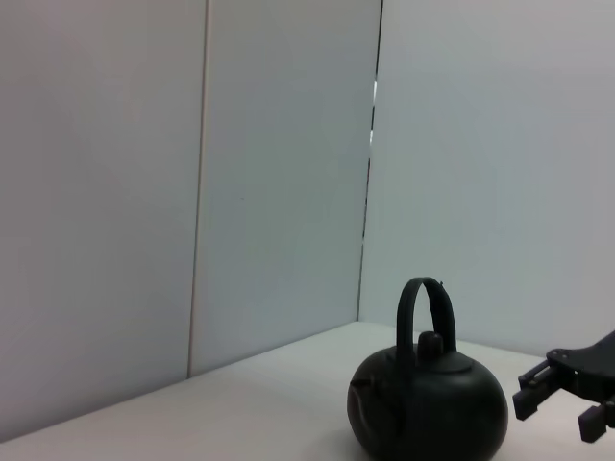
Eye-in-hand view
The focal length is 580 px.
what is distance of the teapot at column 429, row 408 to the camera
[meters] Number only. 0.455
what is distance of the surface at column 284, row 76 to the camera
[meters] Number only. 0.764
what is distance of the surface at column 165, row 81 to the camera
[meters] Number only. 0.599
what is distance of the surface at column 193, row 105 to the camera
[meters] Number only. 0.635
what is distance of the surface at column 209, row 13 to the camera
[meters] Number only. 0.638
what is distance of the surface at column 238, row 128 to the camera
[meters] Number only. 0.700
